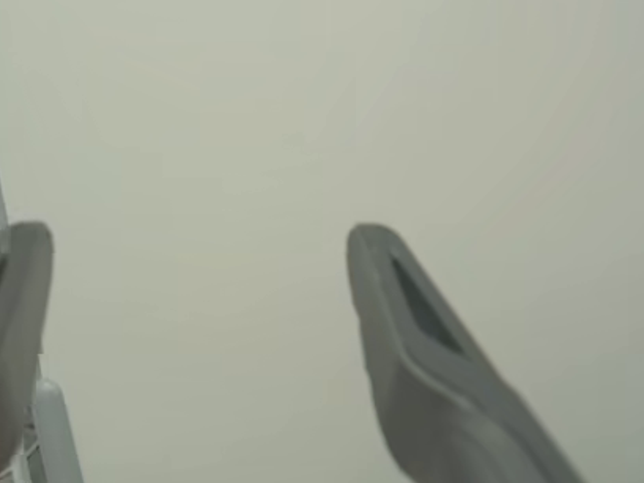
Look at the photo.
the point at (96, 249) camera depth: 76.0 cm.
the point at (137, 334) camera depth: 78.5 cm.
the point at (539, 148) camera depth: 59.9 cm.
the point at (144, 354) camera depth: 79.2 cm.
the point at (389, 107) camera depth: 62.0 cm.
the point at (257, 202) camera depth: 68.6 cm.
